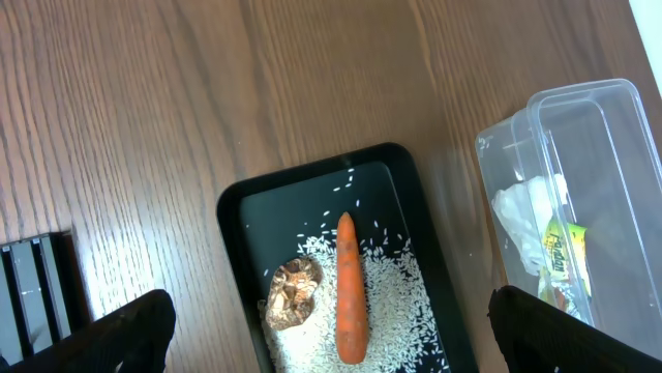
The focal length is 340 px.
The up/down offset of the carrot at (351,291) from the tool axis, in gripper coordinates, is 15.2 cm down.
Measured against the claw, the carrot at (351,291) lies right.
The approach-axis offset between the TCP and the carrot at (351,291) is 16.6 cm.
